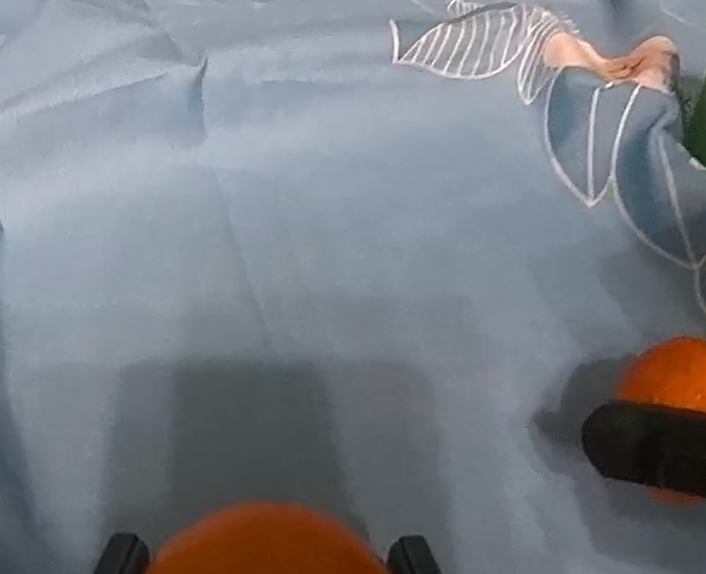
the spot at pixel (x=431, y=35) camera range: 270 millimetres
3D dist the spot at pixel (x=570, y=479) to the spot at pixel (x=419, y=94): 171 millimetres
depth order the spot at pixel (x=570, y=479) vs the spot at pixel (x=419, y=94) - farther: the spot at pixel (x=419, y=94)
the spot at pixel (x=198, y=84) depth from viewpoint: 230 millimetres
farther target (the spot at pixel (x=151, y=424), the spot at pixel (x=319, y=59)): the spot at pixel (x=319, y=59)
